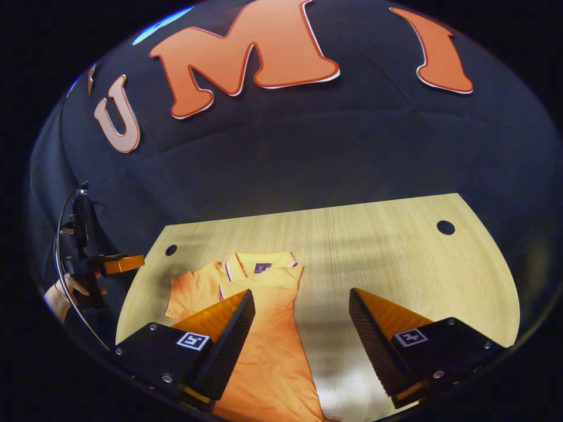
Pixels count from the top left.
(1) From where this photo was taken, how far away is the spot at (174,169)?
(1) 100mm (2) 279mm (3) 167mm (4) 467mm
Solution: 4
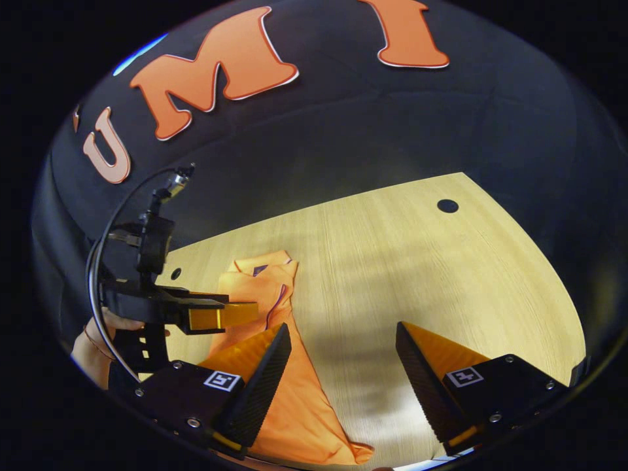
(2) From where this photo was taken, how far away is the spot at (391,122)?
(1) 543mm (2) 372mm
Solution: 2
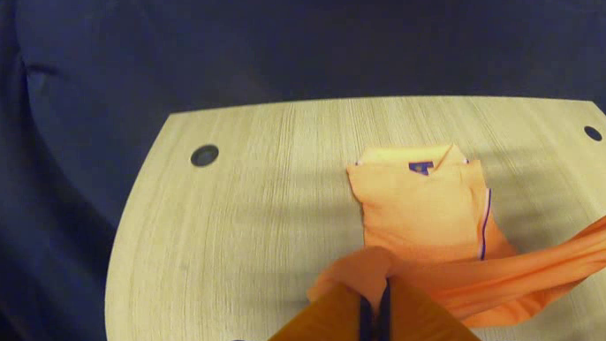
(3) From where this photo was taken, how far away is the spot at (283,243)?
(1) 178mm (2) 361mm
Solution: 2
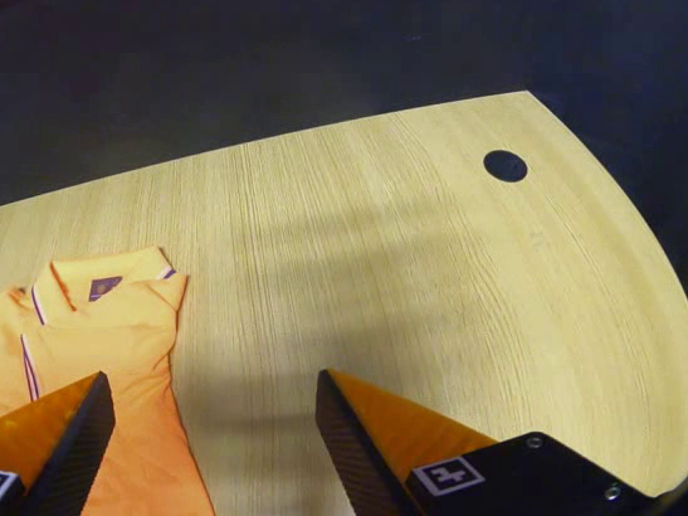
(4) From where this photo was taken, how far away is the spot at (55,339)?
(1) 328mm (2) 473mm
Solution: 1
